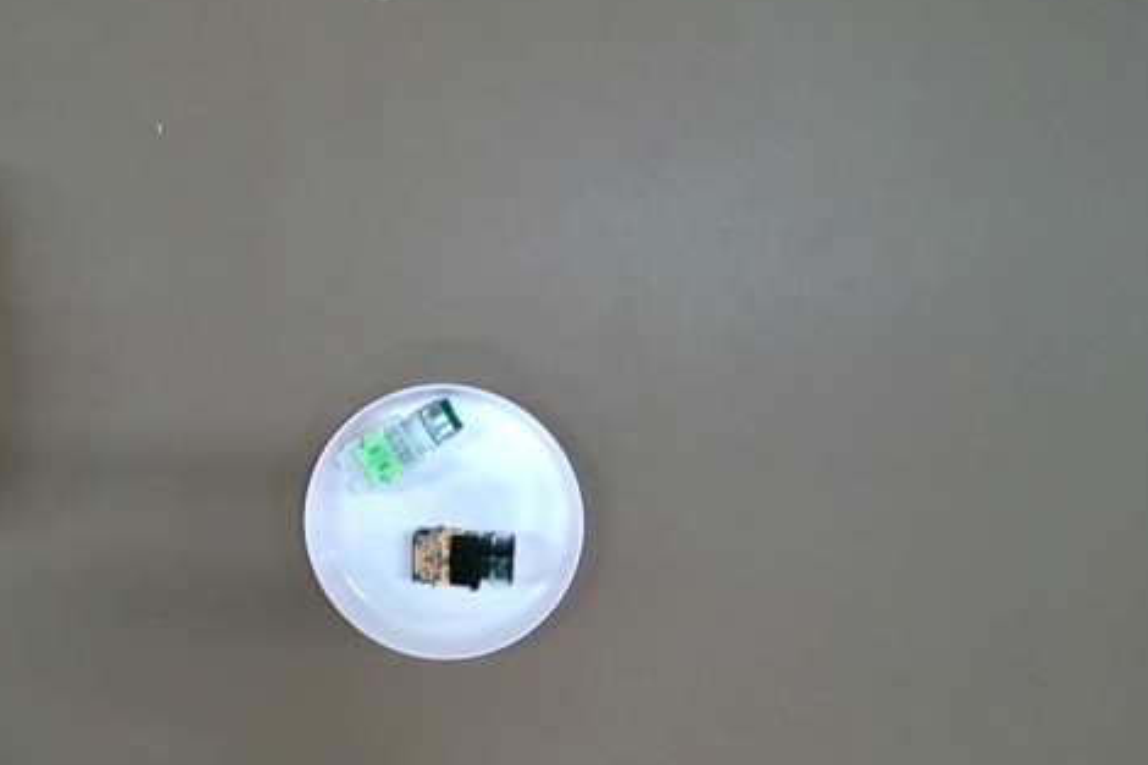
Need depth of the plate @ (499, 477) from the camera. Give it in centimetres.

63.1 centimetres

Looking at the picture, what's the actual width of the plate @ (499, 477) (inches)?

7.3 inches

